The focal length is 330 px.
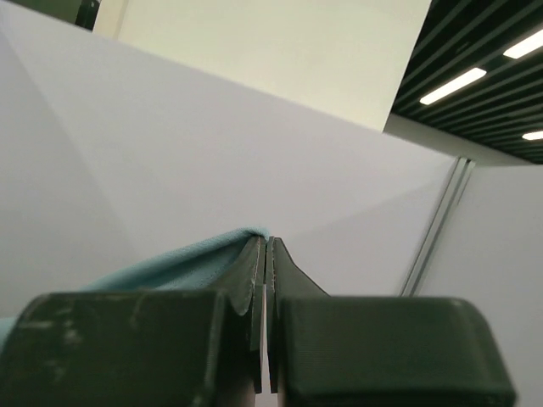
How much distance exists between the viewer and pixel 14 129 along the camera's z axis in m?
0.830

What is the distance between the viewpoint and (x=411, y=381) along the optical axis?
30 mm

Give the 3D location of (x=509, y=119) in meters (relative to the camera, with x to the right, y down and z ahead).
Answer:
(2.561, -0.910, 3.557)

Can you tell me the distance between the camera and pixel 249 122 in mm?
780

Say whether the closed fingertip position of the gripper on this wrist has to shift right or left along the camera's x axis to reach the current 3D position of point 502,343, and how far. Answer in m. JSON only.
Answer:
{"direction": "right", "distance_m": 0.342}

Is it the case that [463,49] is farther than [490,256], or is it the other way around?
[463,49]

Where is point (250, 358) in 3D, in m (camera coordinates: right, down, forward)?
(-0.004, 0.030, 0.064)

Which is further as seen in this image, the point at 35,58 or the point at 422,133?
the point at 422,133

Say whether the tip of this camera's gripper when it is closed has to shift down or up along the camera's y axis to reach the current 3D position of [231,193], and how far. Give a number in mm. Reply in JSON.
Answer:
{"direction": "up", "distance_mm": 41}

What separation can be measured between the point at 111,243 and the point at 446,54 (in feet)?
10.569

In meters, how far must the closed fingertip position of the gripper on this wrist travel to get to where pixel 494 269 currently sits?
0.550

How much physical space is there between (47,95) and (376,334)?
101.4cm

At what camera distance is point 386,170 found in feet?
2.409

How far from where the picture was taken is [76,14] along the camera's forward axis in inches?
35.02

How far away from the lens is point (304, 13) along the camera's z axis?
34.21 inches

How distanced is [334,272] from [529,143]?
4402mm

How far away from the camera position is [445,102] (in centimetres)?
375.9

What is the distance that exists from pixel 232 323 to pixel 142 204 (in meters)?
0.844

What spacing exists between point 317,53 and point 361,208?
43.4 cm

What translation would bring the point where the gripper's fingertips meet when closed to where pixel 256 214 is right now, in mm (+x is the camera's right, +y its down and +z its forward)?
(-36, 8, 649)

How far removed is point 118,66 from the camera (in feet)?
2.636

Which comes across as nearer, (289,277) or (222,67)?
(289,277)

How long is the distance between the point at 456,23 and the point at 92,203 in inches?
113.00

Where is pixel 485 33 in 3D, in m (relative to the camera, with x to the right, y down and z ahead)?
(1.621, -1.293, 2.502)

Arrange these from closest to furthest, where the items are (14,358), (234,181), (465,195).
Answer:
1. (14,358)
2. (465,195)
3. (234,181)

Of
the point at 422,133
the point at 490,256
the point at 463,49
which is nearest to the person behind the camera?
the point at 490,256

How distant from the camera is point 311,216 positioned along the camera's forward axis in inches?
30.61
